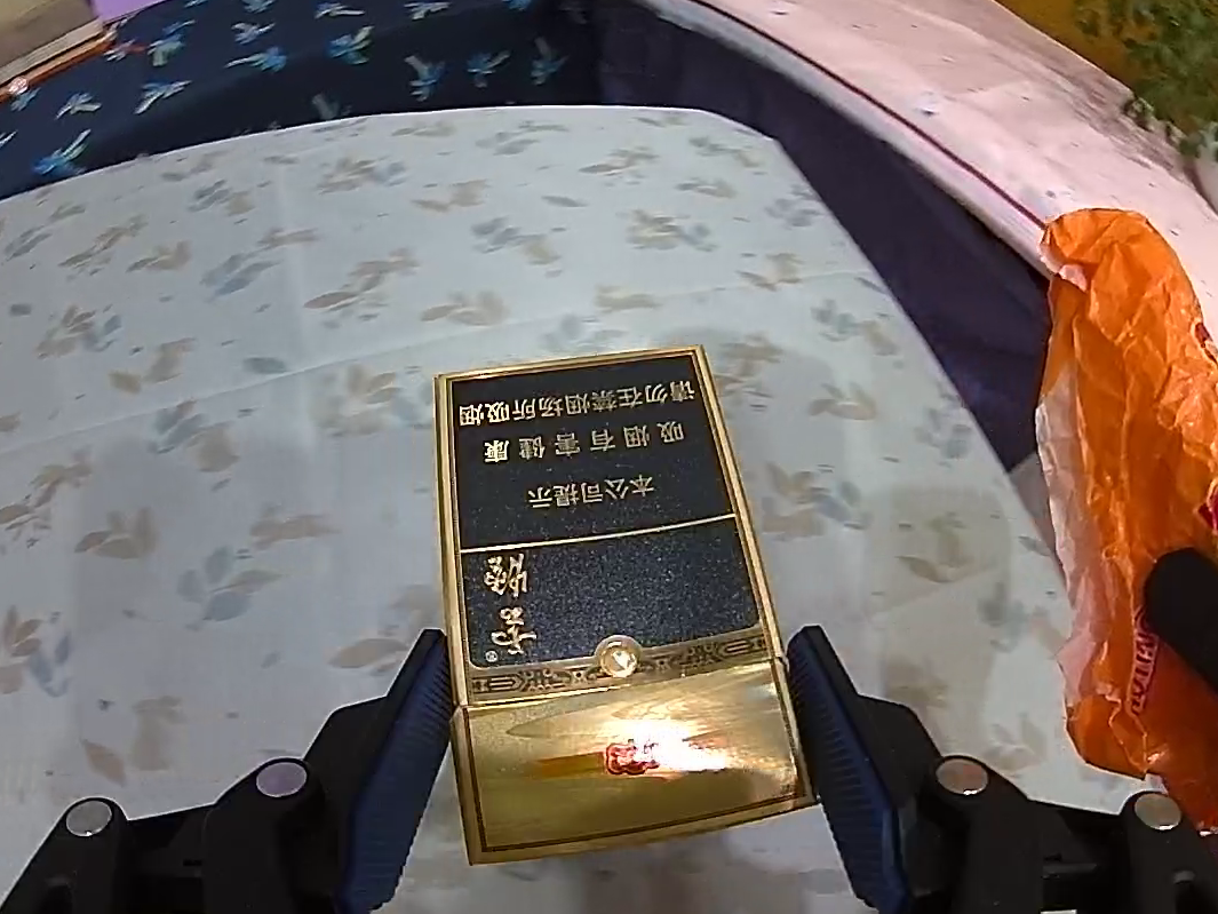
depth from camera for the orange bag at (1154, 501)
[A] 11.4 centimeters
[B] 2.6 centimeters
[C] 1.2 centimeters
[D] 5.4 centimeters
[A]
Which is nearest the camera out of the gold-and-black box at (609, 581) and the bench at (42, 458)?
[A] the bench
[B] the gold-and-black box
[B]
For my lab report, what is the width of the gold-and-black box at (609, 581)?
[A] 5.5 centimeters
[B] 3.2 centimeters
[A]
